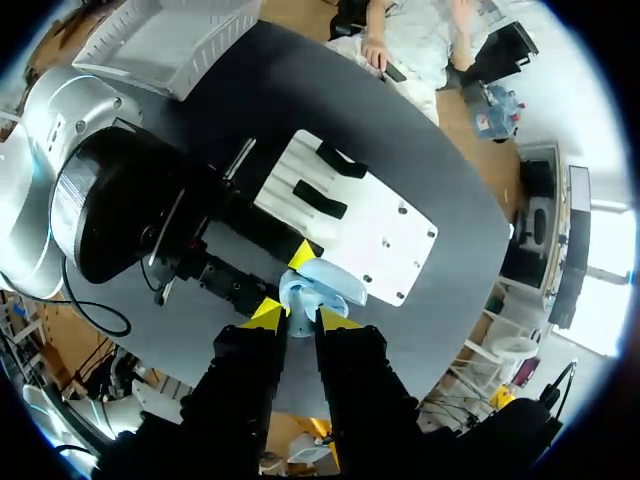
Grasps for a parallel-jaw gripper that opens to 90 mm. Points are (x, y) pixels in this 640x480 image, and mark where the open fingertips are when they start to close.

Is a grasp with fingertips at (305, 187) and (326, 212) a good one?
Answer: No

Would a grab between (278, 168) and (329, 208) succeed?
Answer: No

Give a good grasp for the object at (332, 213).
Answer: [[307, 214], [323, 186]]

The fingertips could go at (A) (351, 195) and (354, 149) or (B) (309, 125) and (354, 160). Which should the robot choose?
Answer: A

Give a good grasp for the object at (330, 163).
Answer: [[329, 175], [343, 150]]

